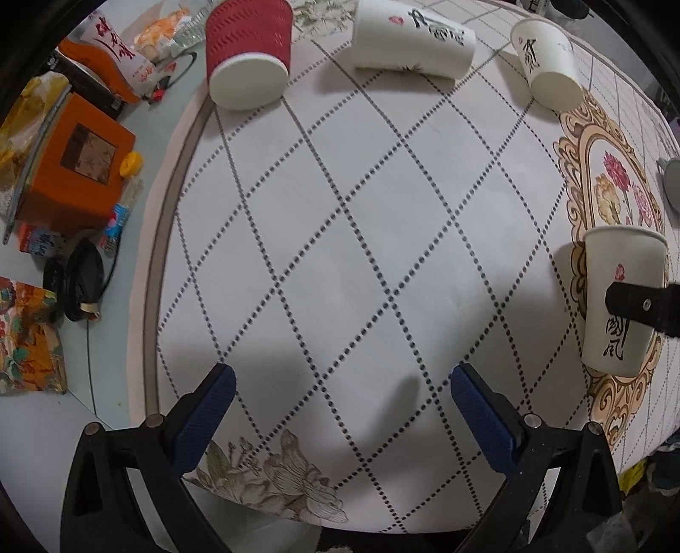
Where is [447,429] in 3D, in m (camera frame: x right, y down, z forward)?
(0.063, 0.085, 0.130)

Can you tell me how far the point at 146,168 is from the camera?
185mm

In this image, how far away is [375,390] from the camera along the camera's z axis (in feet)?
0.452

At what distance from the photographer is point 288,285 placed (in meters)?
0.149

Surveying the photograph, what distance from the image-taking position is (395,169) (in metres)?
0.148

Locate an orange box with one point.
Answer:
(72, 174)

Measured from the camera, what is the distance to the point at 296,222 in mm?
152

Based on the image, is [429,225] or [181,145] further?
[181,145]

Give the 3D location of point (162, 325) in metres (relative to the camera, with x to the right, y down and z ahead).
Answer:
(-0.133, 0.029, 0.159)

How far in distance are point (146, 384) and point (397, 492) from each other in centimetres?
20.5

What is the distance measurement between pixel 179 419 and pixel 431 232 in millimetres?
150

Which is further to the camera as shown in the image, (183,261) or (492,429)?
(183,261)

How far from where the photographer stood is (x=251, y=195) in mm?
158

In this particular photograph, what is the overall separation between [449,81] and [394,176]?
11.4 centimetres

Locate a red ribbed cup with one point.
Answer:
(249,51)

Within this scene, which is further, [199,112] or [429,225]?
[199,112]

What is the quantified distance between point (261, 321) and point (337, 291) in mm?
49

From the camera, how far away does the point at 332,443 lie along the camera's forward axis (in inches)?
5.41

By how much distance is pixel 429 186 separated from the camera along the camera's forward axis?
145 millimetres

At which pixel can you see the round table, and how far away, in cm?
[340,255], 14.7 cm
